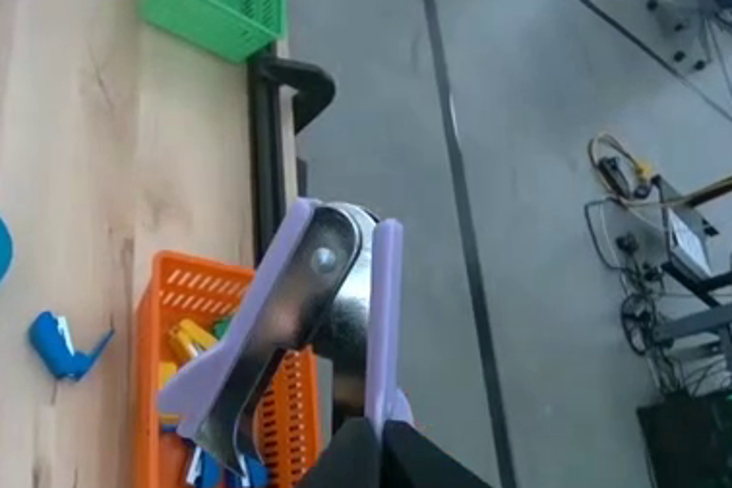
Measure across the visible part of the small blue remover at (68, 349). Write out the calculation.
Real size ~ 3.8 cm
Edges: (30, 339), (97, 358)
Size in the image = sqrt((97 - 30)**2 + (358 - 339)**2) = 70 px
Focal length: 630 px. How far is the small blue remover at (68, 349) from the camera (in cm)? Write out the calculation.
Depth = focal length * real size / size in the image = 630 * 3.8 / 70 = 34.2 cm
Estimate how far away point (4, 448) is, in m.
0.342
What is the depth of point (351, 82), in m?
2.049
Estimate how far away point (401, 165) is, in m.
2.079
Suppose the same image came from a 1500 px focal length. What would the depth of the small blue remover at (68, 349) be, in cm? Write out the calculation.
Depth = focal length * real size / size in the image = 1500 * 3.8 / 70 = 81.4 cm
